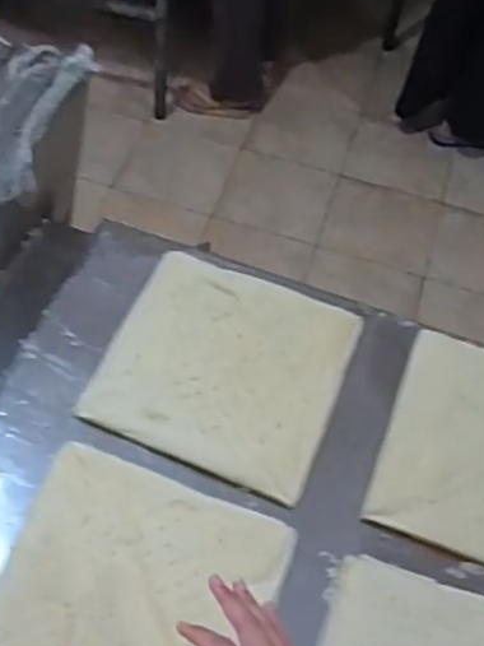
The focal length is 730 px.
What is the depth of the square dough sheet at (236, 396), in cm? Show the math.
Endpoints: (117, 329), (330, 418)
Real span ≈ 25.5 cm
Span in pixels = √((330 - 117)² + (418 - 329)²) = 231 px
Distance from the camera = focal length · real span / span in pixels = 730 · 25.5 / 231 = 80.6 cm
